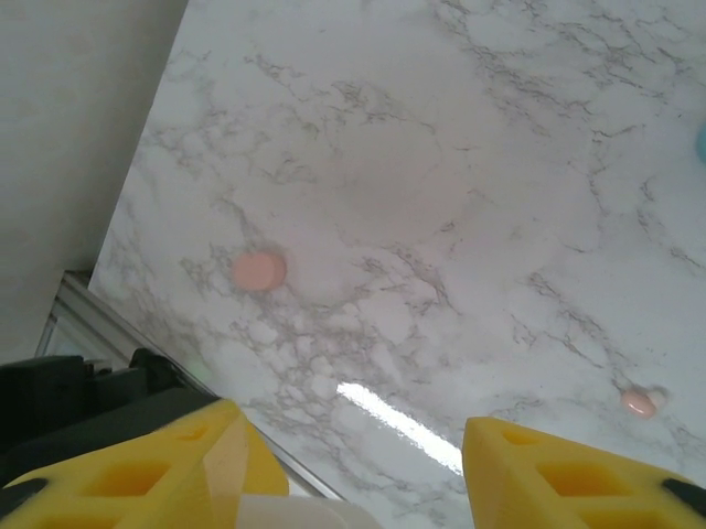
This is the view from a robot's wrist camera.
Pixel (105, 475) closer than pixel (75, 281)? True or false?
True

Pixel (426, 95) closer than pixel (23, 30)? True or false?
True

What distance is pixel (599, 235) from the camera at? Tell me briefly.
About 33.2 cm.

distance camera pixel (505, 110)
Tell me briefly.
About 37.3 cm from the camera.

How far into the scene is pixel (534, 266), counting from the camera? Tell me briefly.
I'd say 35.2 cm.

How far is it from pixel (105, 475) over to pixel (75, 281)? Tell me briefly.
Roughly 69.6 cm in a straight line.

